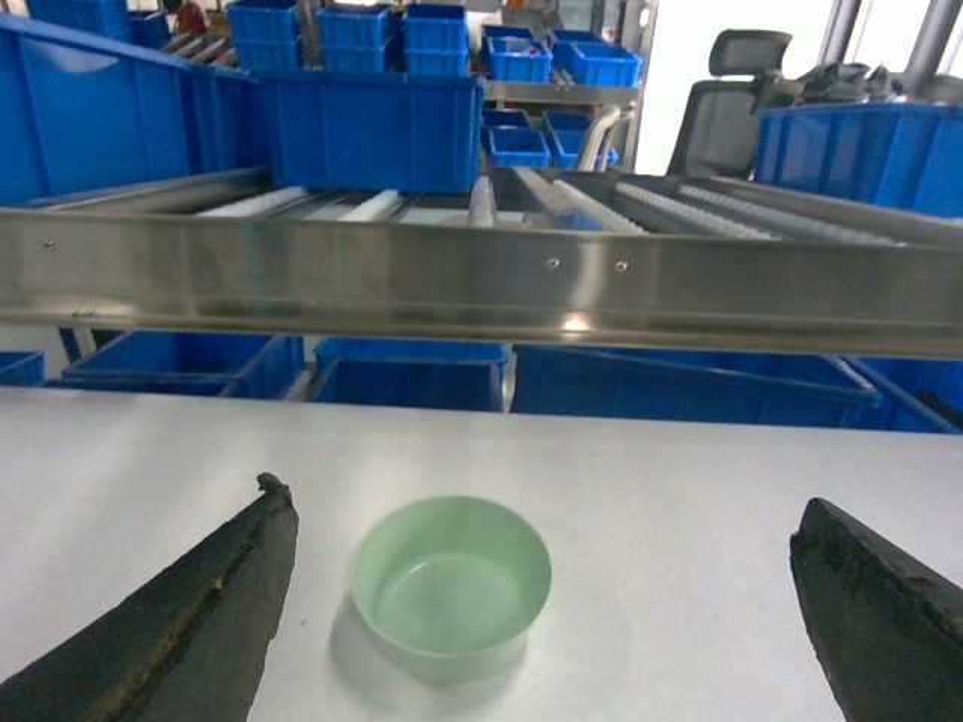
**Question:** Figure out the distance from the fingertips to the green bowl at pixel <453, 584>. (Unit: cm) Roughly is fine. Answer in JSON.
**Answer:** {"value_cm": 32}

